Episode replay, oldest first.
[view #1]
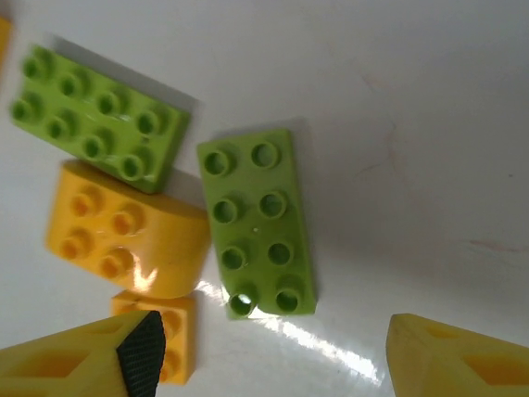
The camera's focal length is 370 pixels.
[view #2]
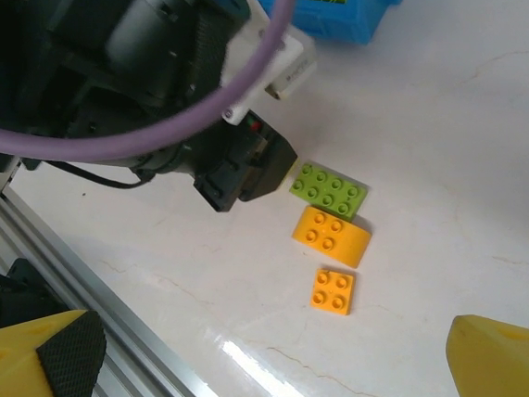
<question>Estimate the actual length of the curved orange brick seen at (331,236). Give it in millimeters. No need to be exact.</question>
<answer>59</answer>
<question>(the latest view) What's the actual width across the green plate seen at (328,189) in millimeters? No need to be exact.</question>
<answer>35</answer>
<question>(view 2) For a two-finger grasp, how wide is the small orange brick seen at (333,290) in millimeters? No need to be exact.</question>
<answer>33</answer>
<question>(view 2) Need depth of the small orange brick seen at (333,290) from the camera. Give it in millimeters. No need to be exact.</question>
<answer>295</answer>
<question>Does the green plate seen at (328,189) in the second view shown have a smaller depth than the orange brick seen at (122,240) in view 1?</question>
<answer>No</answer>
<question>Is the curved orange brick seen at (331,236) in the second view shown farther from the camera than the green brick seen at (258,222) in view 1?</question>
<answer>Yes</answer>
